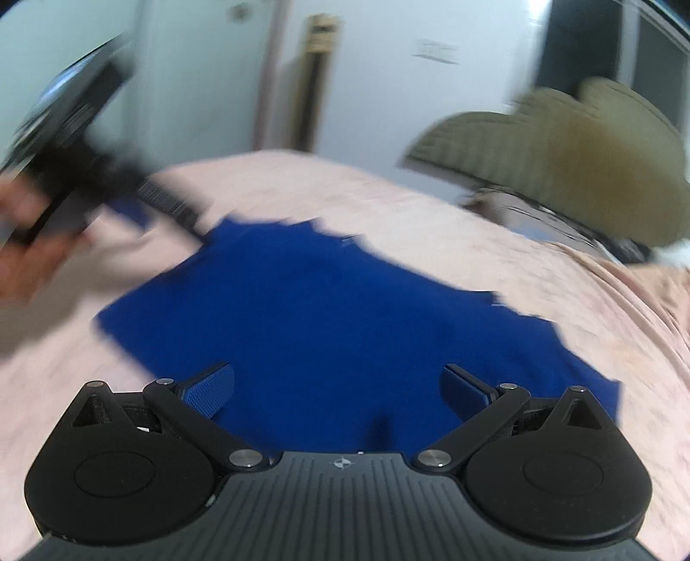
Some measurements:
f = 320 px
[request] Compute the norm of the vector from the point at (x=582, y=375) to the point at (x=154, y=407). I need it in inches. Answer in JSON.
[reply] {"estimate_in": 14.1}
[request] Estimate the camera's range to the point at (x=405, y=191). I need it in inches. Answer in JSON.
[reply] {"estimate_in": 26.6}
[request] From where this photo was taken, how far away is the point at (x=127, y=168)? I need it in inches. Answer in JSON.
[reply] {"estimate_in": 6.4}
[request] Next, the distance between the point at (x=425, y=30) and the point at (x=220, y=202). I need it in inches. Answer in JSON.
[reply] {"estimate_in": 51.8}
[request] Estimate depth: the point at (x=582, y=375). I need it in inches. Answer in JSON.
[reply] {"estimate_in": 10.2}
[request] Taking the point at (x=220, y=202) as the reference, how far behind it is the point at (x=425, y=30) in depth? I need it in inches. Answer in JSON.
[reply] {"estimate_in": 24.3}
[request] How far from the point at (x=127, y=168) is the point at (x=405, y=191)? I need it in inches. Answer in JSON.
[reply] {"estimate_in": 23.6}
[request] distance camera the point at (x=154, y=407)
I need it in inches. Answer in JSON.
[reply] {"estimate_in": 2.9}
